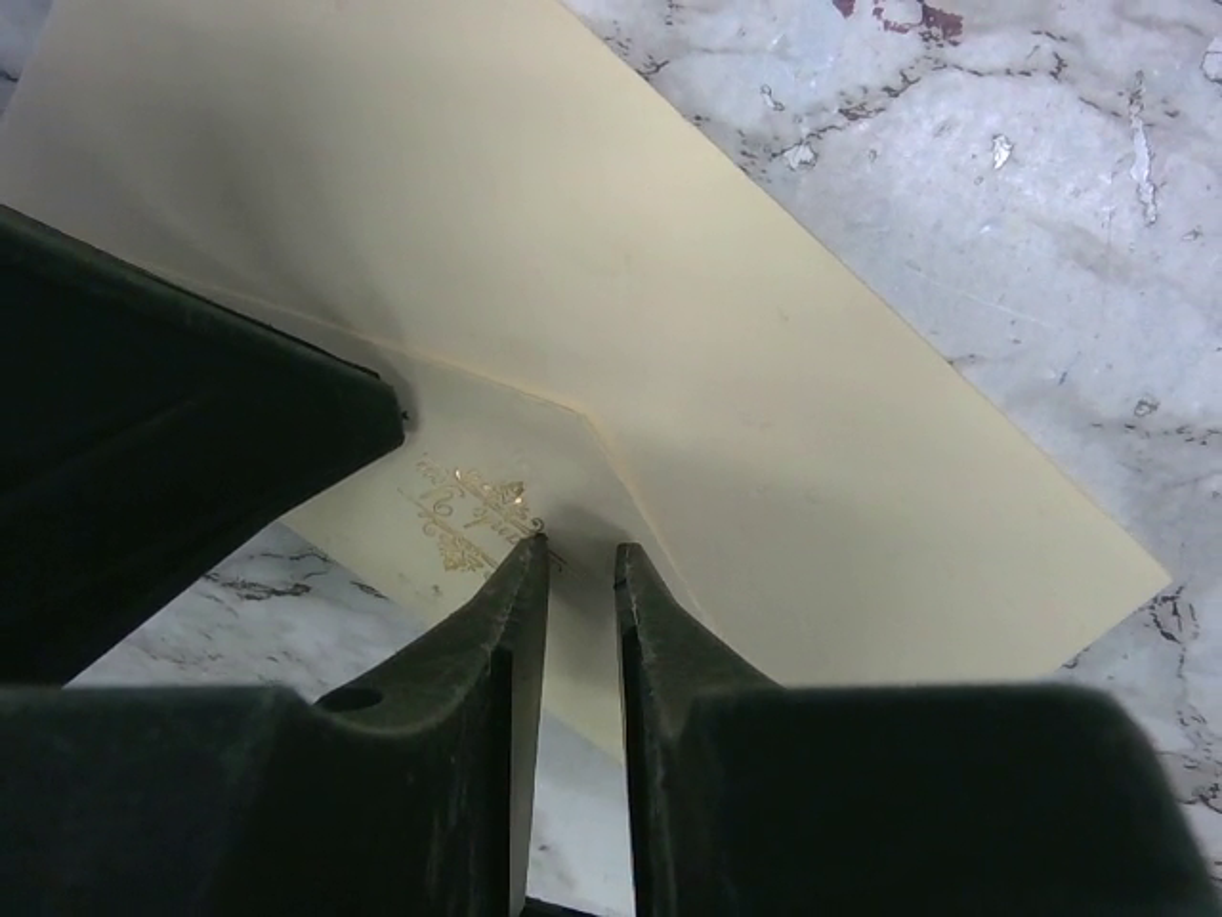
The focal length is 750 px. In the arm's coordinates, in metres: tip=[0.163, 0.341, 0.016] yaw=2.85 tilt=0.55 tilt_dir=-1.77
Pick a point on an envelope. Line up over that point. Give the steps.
Envelope: at (426, 182)
Where the gripper would land: (589, 553)
Gap right in the image ≈ -0.027 m
Gap up in the image ≈ 0.071 m
Image right, in the arm's axes = (cos(yaw), sin(yaw)) = (cos(2.85), sin(2.85)) = (-0.958, 0.287)
Image up, in the arm's axes = (-sin(yaw), cos(yaw)) = (-0.287, -0.958)
Move = gap right × image right + gap up × image up = -0.027 × (-0.958, 0.287) + 0.071 × (-0.287, -0.958) = (0.005, -0.076) m
Target = tip + move = (0.163, 0.341) + (0.005, -0.076) = (0.168, 0.265) m
Length of the move = √(0.005² + (-0.076)²) = 0.076 m
Lined up to begin with (within 0.02 m)? 0.076 ≥ 0.02, so no
